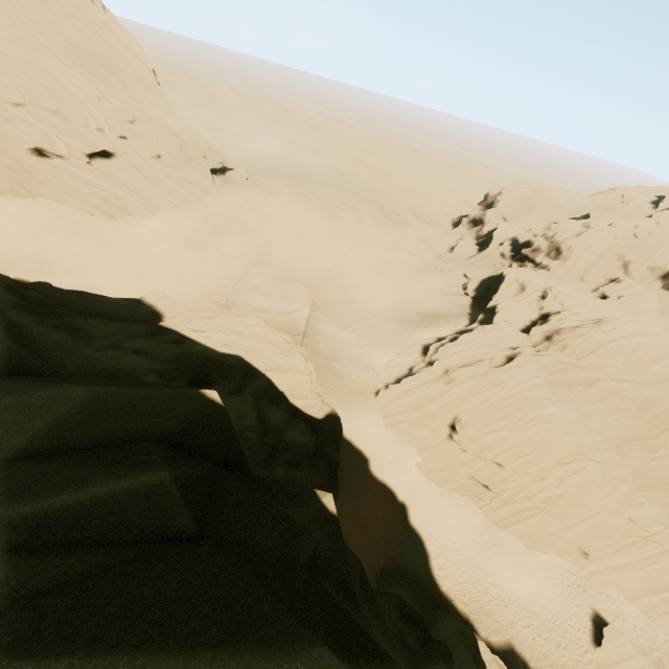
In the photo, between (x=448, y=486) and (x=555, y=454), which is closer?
(x=555, y=454)

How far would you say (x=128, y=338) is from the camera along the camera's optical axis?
61.4ft

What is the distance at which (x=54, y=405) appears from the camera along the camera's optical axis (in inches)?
75.7

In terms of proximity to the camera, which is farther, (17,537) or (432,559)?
(432,559)

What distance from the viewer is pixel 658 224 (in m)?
40.3

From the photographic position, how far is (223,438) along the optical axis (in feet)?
8.94

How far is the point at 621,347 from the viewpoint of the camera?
28.5 m

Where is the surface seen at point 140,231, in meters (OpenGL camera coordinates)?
(-22.06, 11.72, -38.06)

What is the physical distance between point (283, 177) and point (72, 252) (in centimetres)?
4054

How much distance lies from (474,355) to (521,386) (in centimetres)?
607

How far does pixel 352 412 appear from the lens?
3106 cm

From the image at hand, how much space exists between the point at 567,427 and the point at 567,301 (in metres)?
17.8

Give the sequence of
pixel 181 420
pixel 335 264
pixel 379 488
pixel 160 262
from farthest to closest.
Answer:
pixel 335 264, pixel 160 262, pixel 379 488, pixel 181 420

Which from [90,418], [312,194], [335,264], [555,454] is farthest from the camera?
[312,194]

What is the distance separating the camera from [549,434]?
25.0 meters

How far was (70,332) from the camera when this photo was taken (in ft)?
57.6

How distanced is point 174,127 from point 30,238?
2174cm

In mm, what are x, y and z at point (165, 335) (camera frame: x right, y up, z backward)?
(-9652, -30, -19125)

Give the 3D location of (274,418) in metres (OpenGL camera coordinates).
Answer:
(-3.23, -4.52, -17.98)

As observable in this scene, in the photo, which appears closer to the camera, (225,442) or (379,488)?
(225,442)

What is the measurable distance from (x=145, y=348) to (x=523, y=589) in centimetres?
3231

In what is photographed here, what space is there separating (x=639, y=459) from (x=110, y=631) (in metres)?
38.2

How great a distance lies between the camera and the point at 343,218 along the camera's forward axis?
55312 mm
